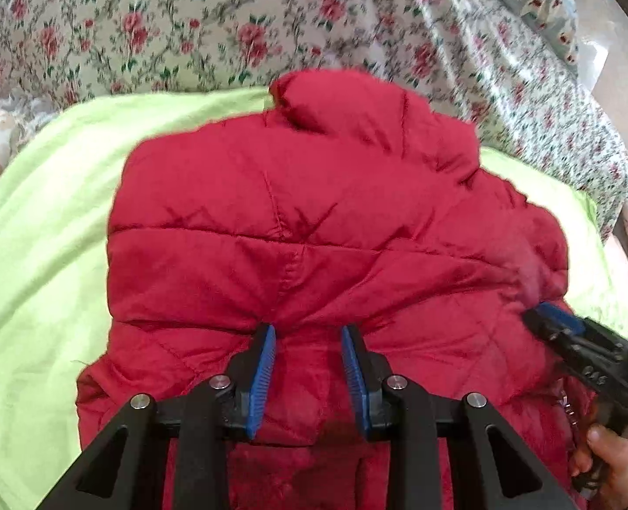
the surface at column 269, row 281 vs the surface at column 478, row 102 closest	the surface at column 269, row 281
further back: the surface at column 166, row 378 or the surface at column 465, row 170	the surface at column 465, row 170
the surface at column 88, row 314 or the surface at column 457, row 103 in front	the surface at column 88, row 314
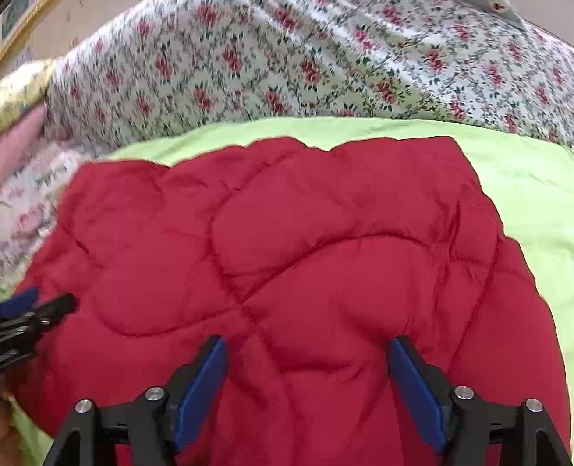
the surface at column 425, row 347 vs the surface at column 235, row 188 closest	the surface at column 425, row 347
further back: the surface at column 304, row 55 or the surface at column 379, row 330	the surface at column 304, row 55
the surface at column 122, row 91 or the surface at column 508, row 319 in front	the surface at column 508, row 319
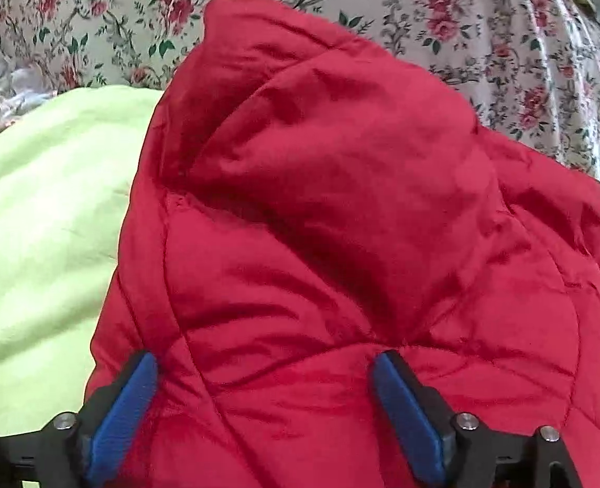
the surface at column 284, row 461 vs the surface at column 216, row 161 closest	the surface at column 284, row 461
further back: the surface at column 126, row 30 or the surface at column 39, row 285	the surface at column 126, row 30
the surface at column 121, row 204 or the surface at column 266, row 335 in front	the surface at column 266, row 335
